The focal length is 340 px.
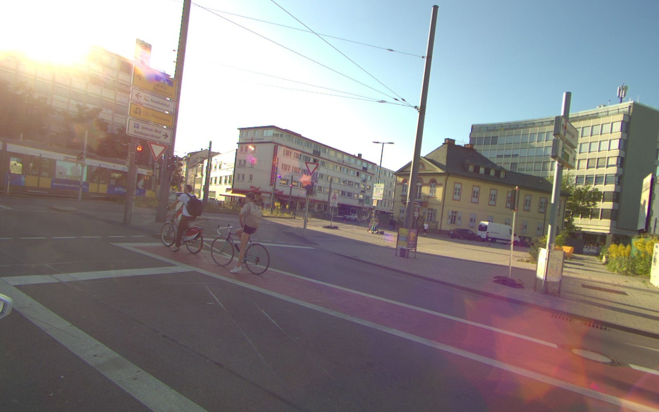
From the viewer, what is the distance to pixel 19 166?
20971 mm

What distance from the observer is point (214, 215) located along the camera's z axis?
27.8 meters

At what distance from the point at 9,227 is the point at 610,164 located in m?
83.6

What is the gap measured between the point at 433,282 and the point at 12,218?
13.9m

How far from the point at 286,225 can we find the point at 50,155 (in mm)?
16927

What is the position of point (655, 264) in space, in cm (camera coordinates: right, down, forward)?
(1437, 209, 1501)

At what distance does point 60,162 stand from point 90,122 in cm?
2057

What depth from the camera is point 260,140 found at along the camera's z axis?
6704cm

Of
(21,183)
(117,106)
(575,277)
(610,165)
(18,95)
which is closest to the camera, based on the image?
(575,277)

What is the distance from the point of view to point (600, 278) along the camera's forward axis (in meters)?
15.4

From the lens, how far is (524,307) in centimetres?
828

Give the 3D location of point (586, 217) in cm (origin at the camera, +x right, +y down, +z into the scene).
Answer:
(4676, 34, 6200)

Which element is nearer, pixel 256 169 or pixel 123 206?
pixel 123 206

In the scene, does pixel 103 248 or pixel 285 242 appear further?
pixel 285 242

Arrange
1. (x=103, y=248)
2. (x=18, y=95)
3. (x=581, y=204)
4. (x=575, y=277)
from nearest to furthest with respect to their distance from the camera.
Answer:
1. (x=103, y=248)
2. (x=575, y=277)
3. (x=18, y=95)
4. (x=581, y=204)

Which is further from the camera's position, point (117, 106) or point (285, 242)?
point (117, 106)

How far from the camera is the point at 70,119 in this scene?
41027mm

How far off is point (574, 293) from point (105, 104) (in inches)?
2291

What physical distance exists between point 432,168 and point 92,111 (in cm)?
4707

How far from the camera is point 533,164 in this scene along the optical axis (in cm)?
7743

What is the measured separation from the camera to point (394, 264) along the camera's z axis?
12.5 m

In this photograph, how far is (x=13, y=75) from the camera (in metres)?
41.0

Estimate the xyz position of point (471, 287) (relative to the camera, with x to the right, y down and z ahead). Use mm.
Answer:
(4019, 1977, 9676)
